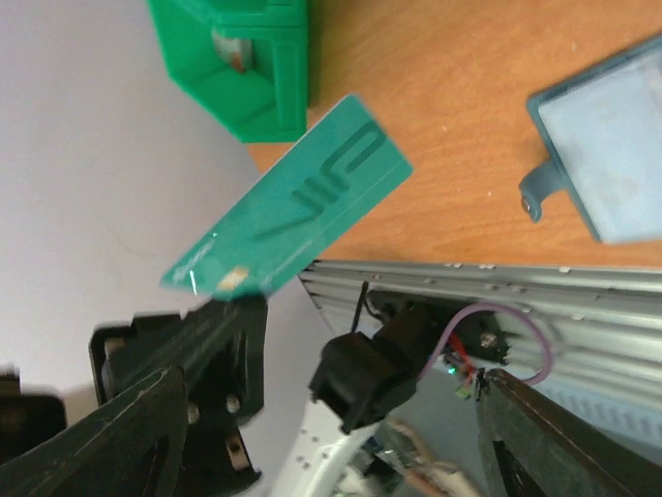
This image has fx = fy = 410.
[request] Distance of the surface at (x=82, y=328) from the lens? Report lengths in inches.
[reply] Roughly 22.4in from the viewpoint.
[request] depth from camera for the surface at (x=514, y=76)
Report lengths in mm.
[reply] Its depth is about 245mm.
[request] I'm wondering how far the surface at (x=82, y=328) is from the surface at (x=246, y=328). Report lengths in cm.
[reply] It's about 51.5cm.
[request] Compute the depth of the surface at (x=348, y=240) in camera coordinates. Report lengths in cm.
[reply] Roughly 53.0cm from the viewpoint.
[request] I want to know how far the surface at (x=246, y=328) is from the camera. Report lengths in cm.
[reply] Estimated at 16.7cm.
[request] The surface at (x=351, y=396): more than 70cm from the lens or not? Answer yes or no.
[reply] No.
